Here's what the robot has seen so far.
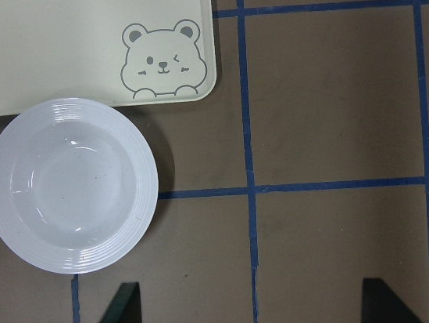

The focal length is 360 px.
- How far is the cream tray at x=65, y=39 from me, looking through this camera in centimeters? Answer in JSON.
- {"result_cm": 49.3}
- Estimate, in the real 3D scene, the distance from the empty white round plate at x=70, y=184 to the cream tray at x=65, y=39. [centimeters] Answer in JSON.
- {"result_cm": 19.6}
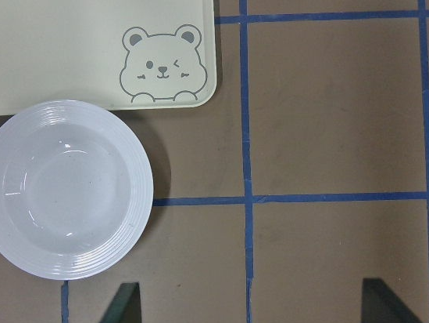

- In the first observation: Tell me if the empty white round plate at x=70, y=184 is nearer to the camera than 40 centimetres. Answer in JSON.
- {"result": false}
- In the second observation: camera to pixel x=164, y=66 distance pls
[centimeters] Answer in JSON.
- {"result_cm": 48.0}
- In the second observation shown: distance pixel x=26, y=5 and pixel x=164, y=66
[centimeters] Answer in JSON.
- {"result_cm": 20.5}
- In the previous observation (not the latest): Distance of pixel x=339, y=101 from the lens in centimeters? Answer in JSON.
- {"result_cm": 48.1}
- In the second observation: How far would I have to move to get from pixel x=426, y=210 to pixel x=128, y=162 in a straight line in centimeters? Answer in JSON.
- {"result_cm": 39.2}
